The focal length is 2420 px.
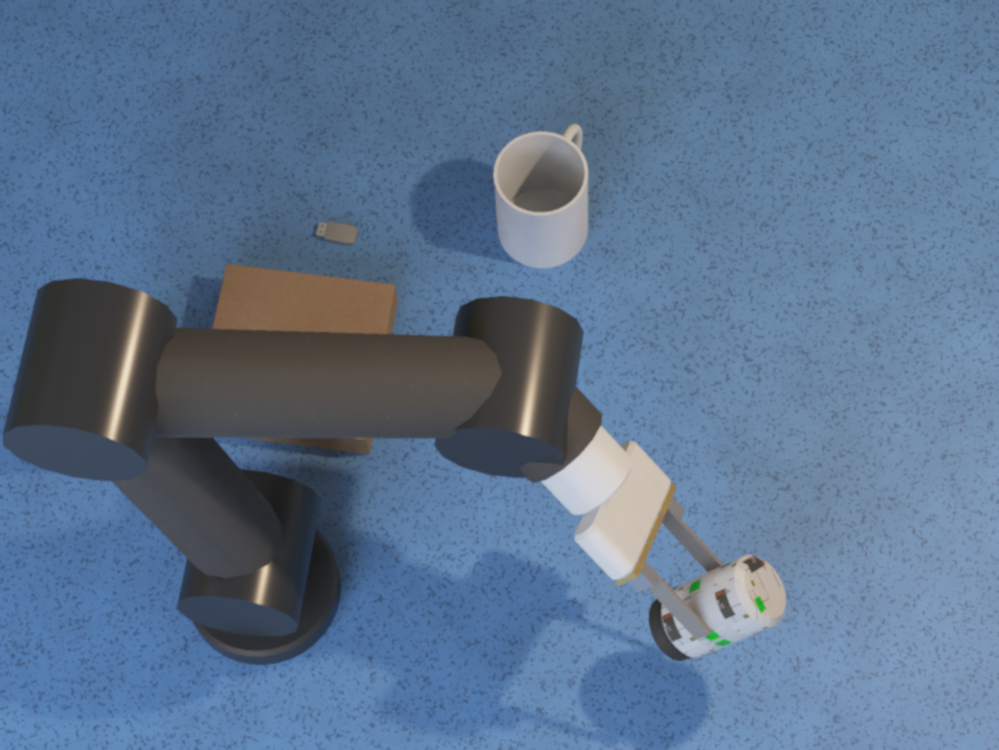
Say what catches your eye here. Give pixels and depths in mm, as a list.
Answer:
- plug [338, 232]: 2359 mm

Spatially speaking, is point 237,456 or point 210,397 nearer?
point 210,397

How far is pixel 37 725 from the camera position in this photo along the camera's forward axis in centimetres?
218.3

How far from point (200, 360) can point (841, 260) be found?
30.52 inches

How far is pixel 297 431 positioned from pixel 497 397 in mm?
172

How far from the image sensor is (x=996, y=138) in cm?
238.4

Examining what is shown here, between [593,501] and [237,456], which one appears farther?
[237,456]

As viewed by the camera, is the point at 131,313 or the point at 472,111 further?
the point at 472,111

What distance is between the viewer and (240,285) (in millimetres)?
2306

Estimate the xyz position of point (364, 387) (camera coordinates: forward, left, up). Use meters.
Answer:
(1.877, 0.105, -0.009)

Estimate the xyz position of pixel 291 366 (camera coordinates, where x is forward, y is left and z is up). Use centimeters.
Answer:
(184.4, 15.9, 0.6)

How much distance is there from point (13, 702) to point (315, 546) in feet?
1.01

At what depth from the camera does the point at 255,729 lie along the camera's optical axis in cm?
217.4

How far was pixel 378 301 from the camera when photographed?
229.4 centimetres

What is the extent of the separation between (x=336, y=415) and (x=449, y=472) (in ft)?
1.34

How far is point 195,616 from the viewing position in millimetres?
2122

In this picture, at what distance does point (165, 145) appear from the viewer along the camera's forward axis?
2412 mm

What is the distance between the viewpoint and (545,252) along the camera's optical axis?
231.4 cm
